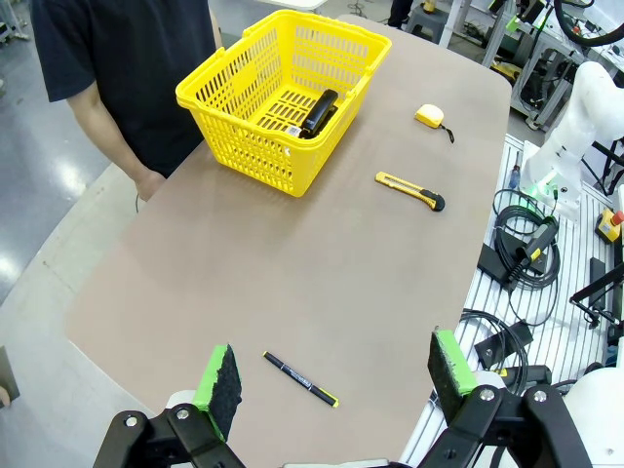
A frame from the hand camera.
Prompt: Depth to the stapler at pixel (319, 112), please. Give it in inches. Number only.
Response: 26.9

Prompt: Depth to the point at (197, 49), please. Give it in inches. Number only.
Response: 26.3

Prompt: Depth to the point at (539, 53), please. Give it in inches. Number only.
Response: 63.6

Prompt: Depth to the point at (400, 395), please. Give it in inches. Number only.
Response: 19.3

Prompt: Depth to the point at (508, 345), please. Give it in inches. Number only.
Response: 25.7

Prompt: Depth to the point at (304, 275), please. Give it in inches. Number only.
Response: 22.6

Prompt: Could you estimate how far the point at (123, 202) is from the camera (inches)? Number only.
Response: 64.6

